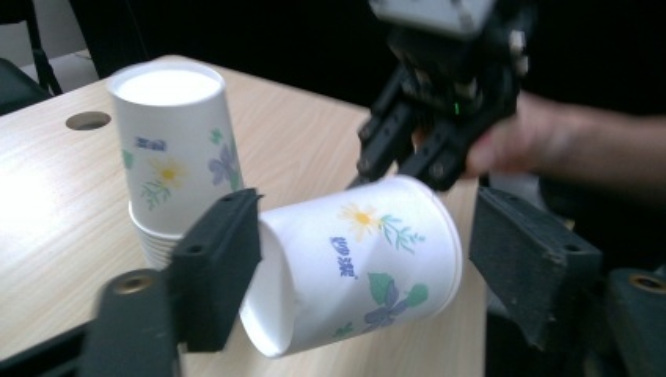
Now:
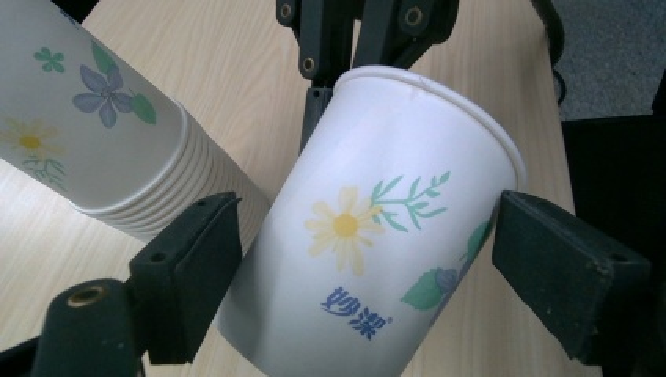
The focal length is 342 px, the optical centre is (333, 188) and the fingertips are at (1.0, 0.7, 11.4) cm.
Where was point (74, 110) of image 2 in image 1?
[205, 167]
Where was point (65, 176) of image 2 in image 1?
[163, 202]
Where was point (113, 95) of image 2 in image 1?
[227, 166]
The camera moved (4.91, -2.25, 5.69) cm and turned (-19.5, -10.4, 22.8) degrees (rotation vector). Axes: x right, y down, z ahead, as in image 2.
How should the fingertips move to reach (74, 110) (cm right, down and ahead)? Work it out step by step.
Same point in image 1: (205, 167)
Lens distortion: small
With the camera's turn undone = (205, 167) rotated by (19.5, 10.4, -22.8) degrees = (245, 92)
Parallax in x = 245 - 74 = 171 px
Pixels from centre = 245 - 333 = -88 px
Depth = (focal length * move right - pixels from centre * move ahead) / parallax = (342 * 4.91 - (-88) * 5.69) / 171 = (1679.22 - (-500.72)) / 171 = 2179.94 / 171 = 12.7 cm
Right of the camera = (x - centre x) * depth / focal length = (74 - 333) * 12.7 / 342 = -9.6 cm
Down from the camera = (y - centre y) * depth / focal length = (110 - 188) * 12.7 / 342 = -2.9 cm
Offset = (right, down, depth) - fingertips = (-9.6, -2.9, 12.7) - (1.0, 0.7, 11.4) = (-10.6, -3.6, 1.3) cm
Between the fingers? no
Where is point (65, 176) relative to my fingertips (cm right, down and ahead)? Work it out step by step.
Same point in image 1: (163, 202)
Lens distortion: small
With the camera's turn undone = (163, 202) rotated by (19.5, 10.4, -22.8) degrees = (227, 139)
Parallax in x = 227 - 65 = 162 px
Pixels from centre = 227 - 333 = -106 px
Depth = (focal length * move right - pixels from centre * move ahead) / parallax = (342 * 4.91 - (-106) * 5.69) / 162 = (1679.22 - (-603.14)) / 162 = 2282.36 / 162 = 14.1 cm
Right of the camera: about -11.2 cm
Down from the camera: about -0.5 cm
Offset = (right, down, depth) - fingertips = (-11.2, -0.5, 14.1) - (1.0, 0.7, 11.4) = (-12.2, -1.2, 2.7) cm
Between the fingers? no
